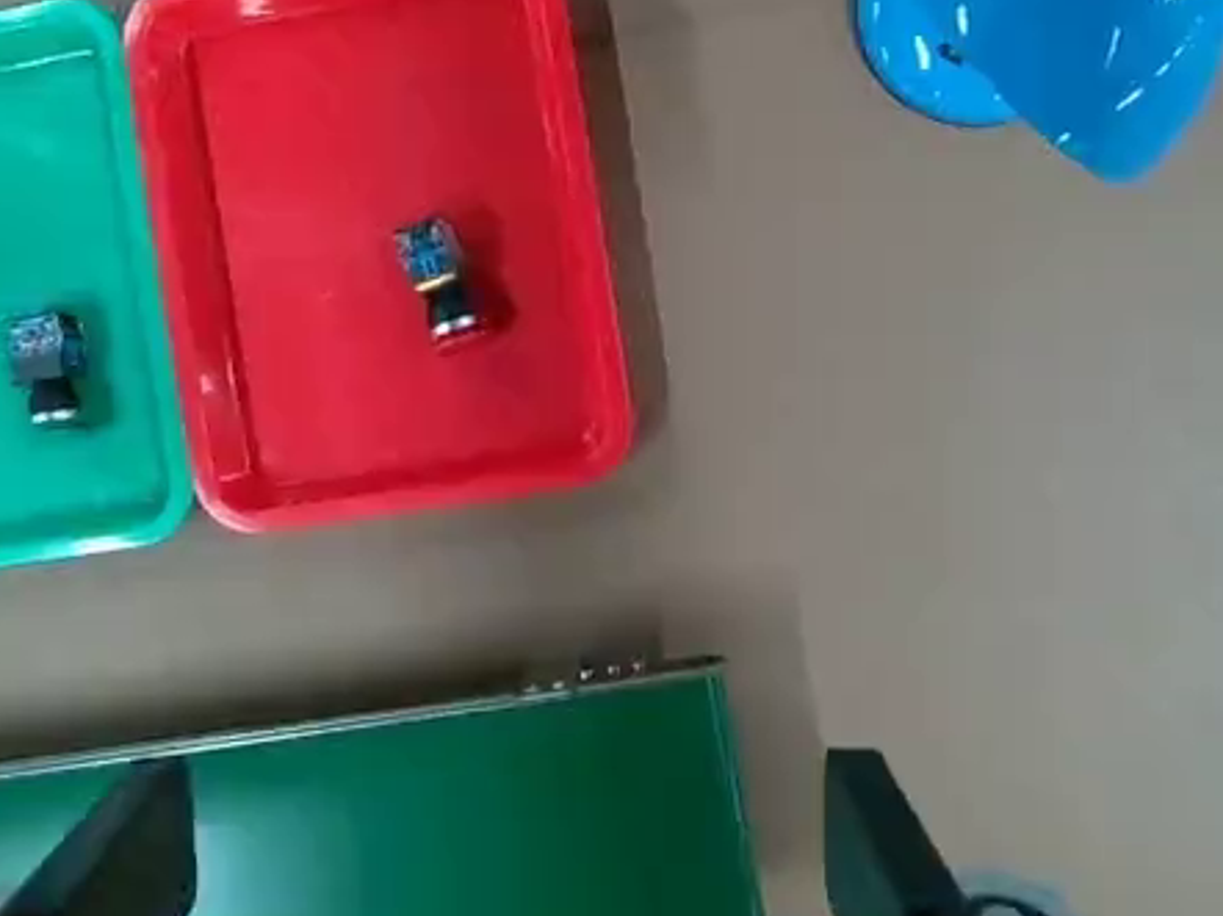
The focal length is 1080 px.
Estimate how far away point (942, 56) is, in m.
0.610
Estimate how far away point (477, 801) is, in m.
0.586
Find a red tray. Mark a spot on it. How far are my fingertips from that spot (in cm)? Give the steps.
Where the fingertips would meet: at (517, 756), depth ~ 15.6 cm
Red tray: at (336, 98), depth ~ 65.0 cm
Forward = object depth - fingertip depth = 65.0 - 15.6 = 49.4 cm
Right of the fingertips ~ -13.8 cm
Down from the fingertips ~ -22.7 cm
Total distance = sqrt(forward**2 + right**2 + down**2) = sqrt(49.4**2 + (-13.8)**2 + (-22.7)**2) = 56.1 cm
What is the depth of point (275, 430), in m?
0.659
